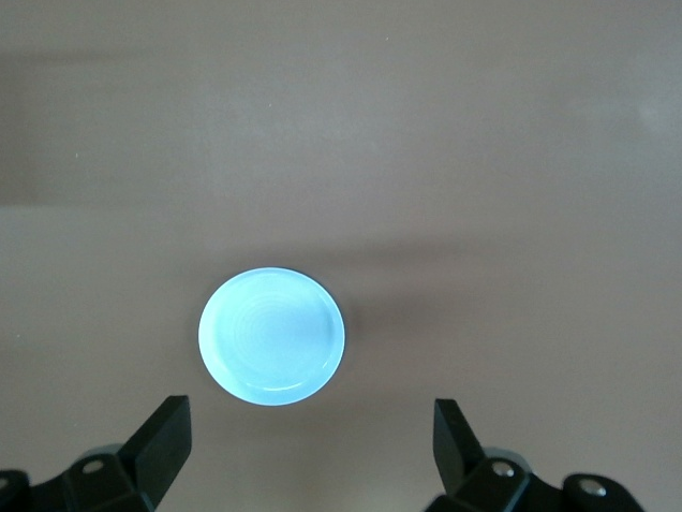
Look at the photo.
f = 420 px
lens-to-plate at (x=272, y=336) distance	21 in
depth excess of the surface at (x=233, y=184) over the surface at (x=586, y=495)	17 in
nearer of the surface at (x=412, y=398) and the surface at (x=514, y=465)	the surface at (x=514, y=465)
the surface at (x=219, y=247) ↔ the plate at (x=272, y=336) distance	5 in
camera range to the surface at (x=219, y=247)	21 in
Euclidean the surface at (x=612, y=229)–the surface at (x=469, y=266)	8 in
